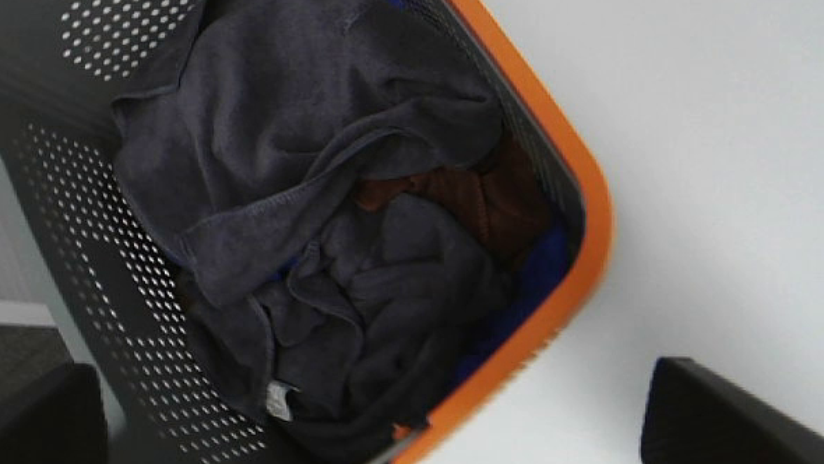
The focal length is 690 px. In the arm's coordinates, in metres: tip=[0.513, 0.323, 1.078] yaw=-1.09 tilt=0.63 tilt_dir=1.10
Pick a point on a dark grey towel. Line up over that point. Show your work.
Dark grey towel: pixel (309, 192)
Going straight down, the gripper lands at: (519, 367)
Gap right in the image ≈ -0.121 m
Gap up in the image ≈ 0.086 m
Image right, in the arm's axes = (cos(yaw), sin(yaw)) = (cos(-1.09), sin(-1.09)) = (0.462, -0.887)
Image up, in the arm's axes = (-sin(yaw), cos(yaw)) = (0.887, 0.462)
Move = gap right * image right + gap up * image up = -0.121 * (0.462, -0.887) + 0.086 * (0.887, 0.462) = (0.020, 0.147) m
Target = tip + move = (0.513, 0.323) + (0.020, 0.147) = (0.533, 0.470) m
Distance to move = sqrt(0.020^2 + 0.147^2) = 0.148 m
Lined up before the move (within 0.02 m)? 0.148 >= 0.02, so no
